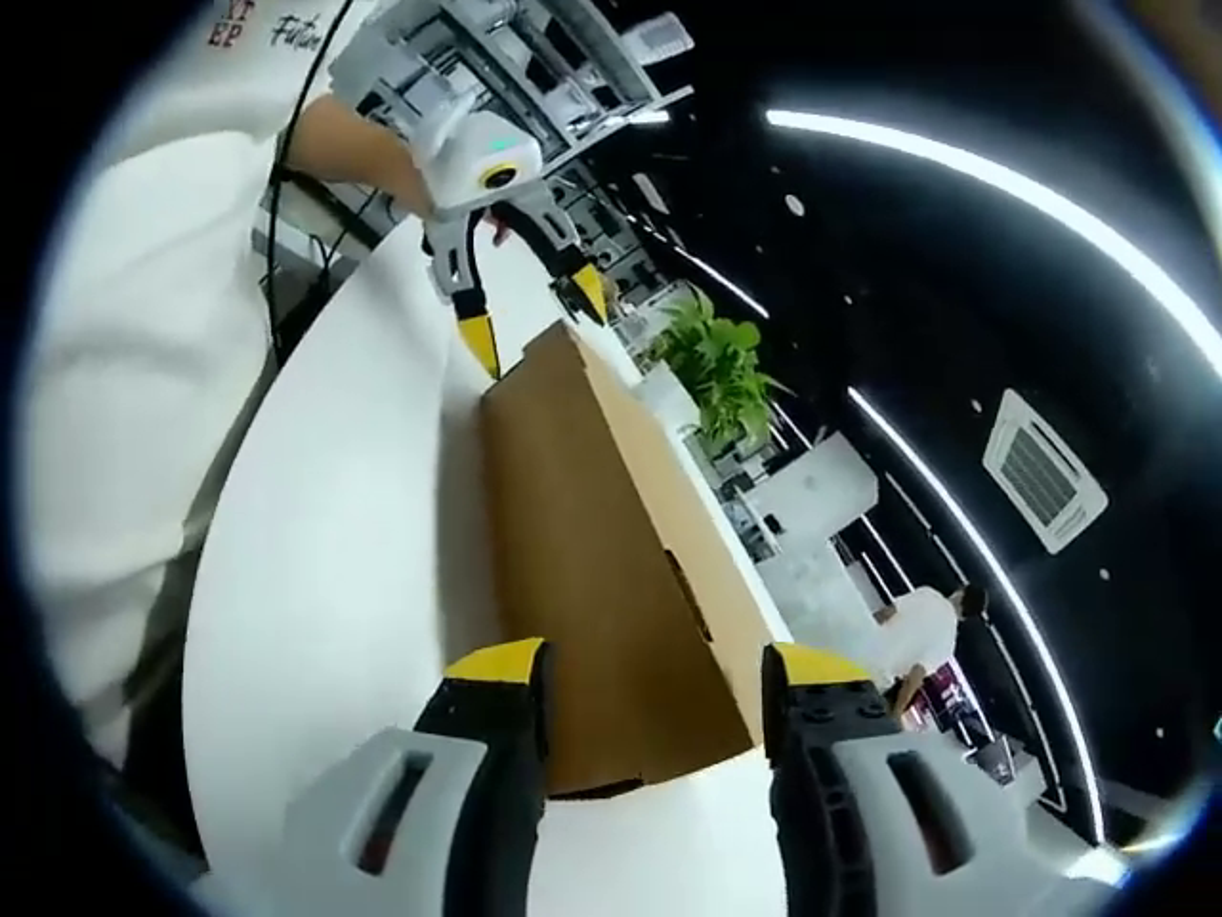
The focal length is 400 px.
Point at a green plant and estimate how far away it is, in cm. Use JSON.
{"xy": [711, 354], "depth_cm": 79.1}
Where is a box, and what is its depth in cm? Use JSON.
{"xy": [617, 568], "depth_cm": 16.0}
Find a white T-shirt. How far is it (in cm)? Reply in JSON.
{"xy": [919, 635], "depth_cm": 165.5}
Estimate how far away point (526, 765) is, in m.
0.058
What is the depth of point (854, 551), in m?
5.329
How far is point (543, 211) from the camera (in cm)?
24.7
